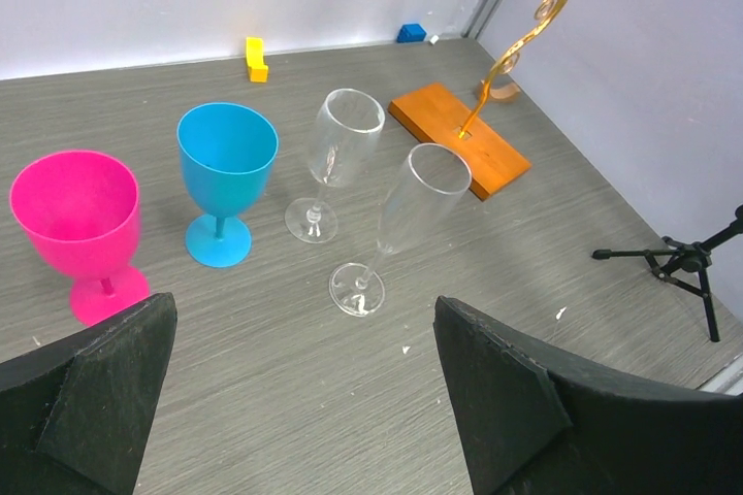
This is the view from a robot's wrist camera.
From the camera's viewpoint, should the blue plastic goblet near x=228, y=138 be moved left or right to close the sideways gap to the pink plastic goblet near x=75, y=195?
Answer:
left
Turn the photo upside down with a half-turn. Is the blue plastic goblet near x=228, y=138 then to the right or left of the pink plastic goblet near x=75, y=195?
Answer:
left
